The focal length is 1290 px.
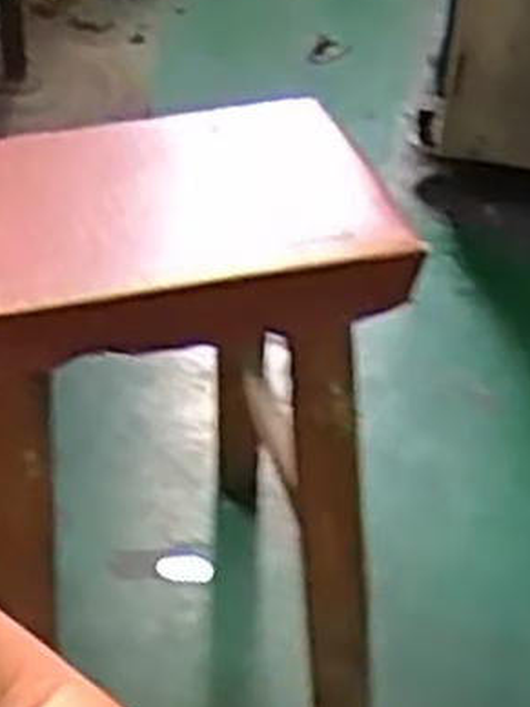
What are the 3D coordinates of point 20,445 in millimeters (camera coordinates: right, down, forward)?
(-171, 65, 901)

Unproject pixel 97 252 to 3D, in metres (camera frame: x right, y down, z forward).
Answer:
(-0.124, -0.075, 0.953)

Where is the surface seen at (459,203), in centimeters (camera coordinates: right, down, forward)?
(28.0, -21.8, 189.7)

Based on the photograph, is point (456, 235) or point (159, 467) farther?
point (456, 235)

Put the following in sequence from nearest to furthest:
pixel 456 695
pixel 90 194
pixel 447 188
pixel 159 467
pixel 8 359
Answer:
pixel 8 359
pixel 90 194
pixel 456 695
pixel 159 467
pixel 447 188

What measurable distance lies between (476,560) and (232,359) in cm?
36.5

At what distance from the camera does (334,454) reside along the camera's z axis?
981 mm

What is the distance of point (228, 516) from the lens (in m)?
1.367

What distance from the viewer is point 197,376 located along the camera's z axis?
1560 mm

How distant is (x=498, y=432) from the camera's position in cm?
156.1

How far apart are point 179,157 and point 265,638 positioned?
0.534 meters

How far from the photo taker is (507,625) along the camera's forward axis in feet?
4.408

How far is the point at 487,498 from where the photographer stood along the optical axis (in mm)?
1532

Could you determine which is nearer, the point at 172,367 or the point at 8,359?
the point at 8,359

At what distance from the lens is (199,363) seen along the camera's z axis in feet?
5.166

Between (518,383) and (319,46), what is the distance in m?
0.993

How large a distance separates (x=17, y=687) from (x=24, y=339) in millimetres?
544

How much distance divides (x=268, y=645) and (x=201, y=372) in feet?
1.229

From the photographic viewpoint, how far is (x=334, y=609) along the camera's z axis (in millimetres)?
1065

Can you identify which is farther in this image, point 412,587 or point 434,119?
point 434,119

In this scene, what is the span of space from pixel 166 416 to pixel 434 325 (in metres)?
0.352

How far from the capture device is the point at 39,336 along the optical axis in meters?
0.854

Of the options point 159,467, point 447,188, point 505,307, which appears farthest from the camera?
point 447,188
